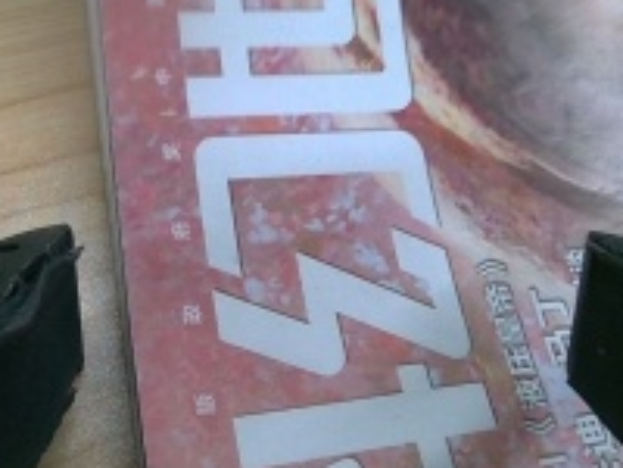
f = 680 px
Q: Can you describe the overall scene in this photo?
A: A book or magazine with a reddish, mottled cover lies on a pale wooden surface. Large whitish lettering runs along the cover, with smaller characters beside it. Two dark gripper fingers show at the left and right edges.
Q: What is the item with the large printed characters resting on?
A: It is resting on a light wooden surface.
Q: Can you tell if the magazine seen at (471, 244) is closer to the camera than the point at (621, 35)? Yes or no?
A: yes
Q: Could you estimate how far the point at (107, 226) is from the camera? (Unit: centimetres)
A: 11.4cm
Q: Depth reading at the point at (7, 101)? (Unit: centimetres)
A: 12.0cm
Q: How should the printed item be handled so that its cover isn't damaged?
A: Grip gently, without bending or creasing it
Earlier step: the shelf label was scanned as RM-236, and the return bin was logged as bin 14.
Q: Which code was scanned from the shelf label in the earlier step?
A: RM-236
